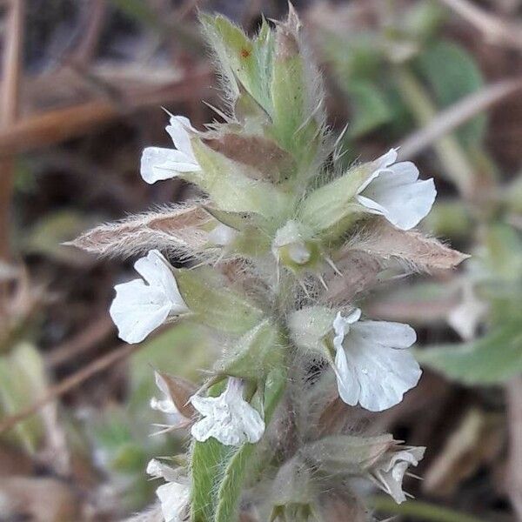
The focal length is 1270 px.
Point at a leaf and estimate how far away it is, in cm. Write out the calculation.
Position in the image: (295, 93)
Edges: (290, 4), (305, 163)
Span in pixels = √((305 - 290)² + (163 - 4)²) = 160 px
Physical span ≈ 1.6 cm
Depth = focal length · physical span / span in pixels = 1270 · 1.6 / 160 = 12.7 cm
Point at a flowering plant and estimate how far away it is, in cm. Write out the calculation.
Position in the image: (274, 292)
Edges: (264, 21), (284, 518)
Span in pixels = √((284 - 264)² + (518 - 21)²) = 497 px
Physical span ≈ 5.0 cm
Depth = focal length · physical span / span in pixels = 1270 · 5.0 / 497 = 12.8 cm
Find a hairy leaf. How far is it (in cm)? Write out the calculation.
Position in the image: (150, 232)
Edges: (70, 243), (210, 220)
Span in pixels = √((210 - 70)² + (243 - 220)²) = 142 px
Physical span ≈ 1.4 cm
Depth = focal length · physical span / span in pixels = 1270 · 1.4 / 142 = 12.5 cm
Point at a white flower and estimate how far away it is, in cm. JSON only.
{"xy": [373, 361], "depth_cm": 12.3}
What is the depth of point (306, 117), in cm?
12.7
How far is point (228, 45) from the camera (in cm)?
12.7
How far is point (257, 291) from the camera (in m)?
0.133
